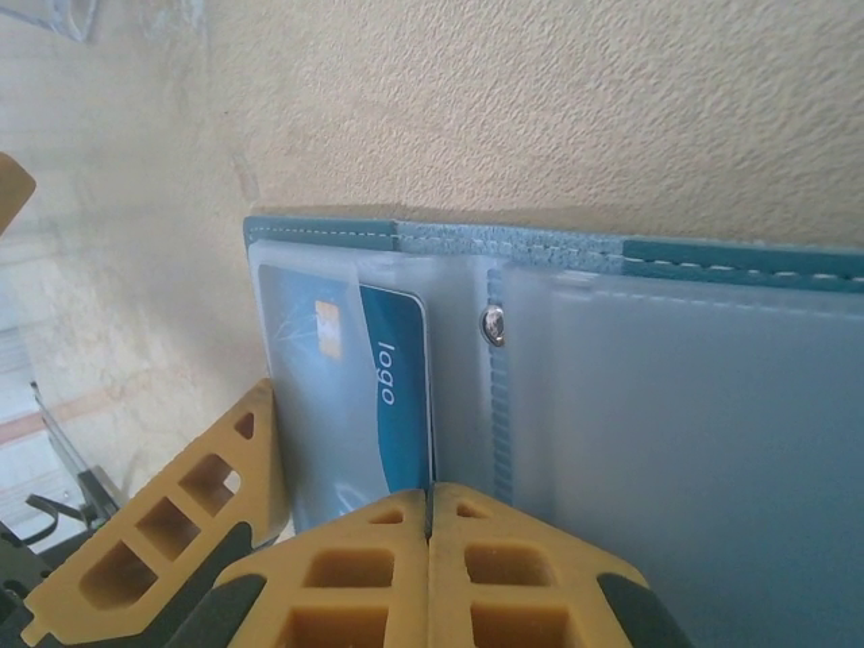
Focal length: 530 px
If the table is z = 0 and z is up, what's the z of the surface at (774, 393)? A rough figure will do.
0 mm.
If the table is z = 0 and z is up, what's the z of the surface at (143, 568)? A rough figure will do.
49 mm.
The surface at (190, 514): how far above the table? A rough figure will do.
39 mm.
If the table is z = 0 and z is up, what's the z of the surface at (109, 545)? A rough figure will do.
53 mm.
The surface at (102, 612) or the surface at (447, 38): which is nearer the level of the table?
The surface at (447, 38).
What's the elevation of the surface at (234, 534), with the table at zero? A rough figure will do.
33 mm.
